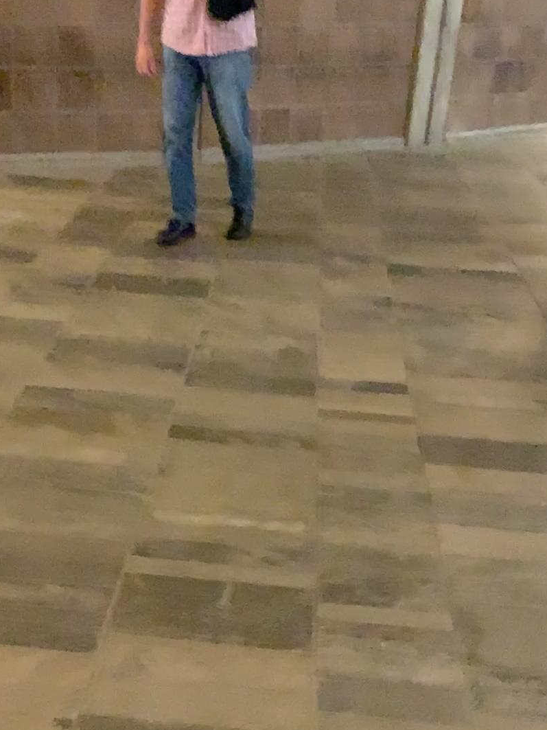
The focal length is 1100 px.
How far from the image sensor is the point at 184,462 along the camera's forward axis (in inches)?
122

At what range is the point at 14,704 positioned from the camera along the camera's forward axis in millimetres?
2078

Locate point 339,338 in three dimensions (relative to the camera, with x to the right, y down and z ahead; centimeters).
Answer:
(24, -10, 413)

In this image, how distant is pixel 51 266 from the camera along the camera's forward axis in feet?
15.5

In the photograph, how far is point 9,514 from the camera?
276cm

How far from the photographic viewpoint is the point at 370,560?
8.80 ft

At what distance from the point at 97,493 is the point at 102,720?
0.91m

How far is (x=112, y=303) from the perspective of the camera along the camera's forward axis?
435cm

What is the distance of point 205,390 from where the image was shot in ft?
11.8

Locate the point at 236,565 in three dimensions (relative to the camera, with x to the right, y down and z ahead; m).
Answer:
(-0.09, 0.48, 2.61)

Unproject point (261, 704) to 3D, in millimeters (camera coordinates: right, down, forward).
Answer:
(-22, 671, 2145)

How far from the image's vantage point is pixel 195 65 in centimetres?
502

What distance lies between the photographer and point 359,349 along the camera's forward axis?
4.05 meters
